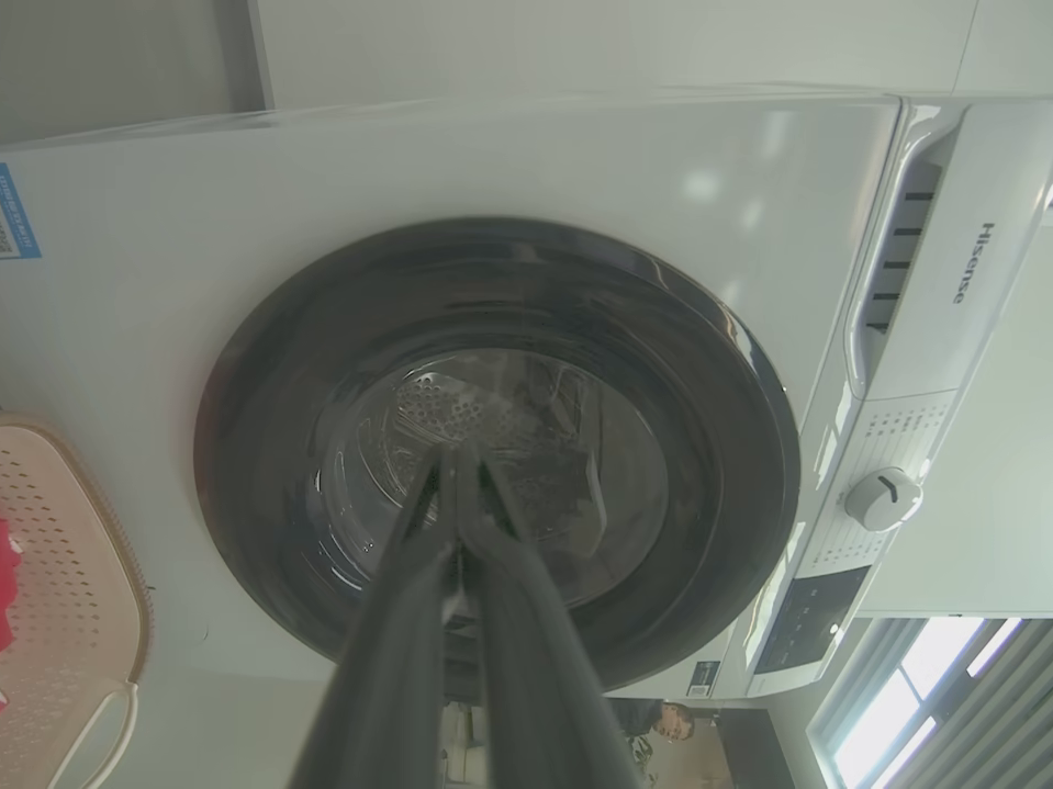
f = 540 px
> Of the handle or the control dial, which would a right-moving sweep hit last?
the control dial
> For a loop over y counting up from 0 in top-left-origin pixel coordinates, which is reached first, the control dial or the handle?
the control dial
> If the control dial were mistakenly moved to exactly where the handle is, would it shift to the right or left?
left
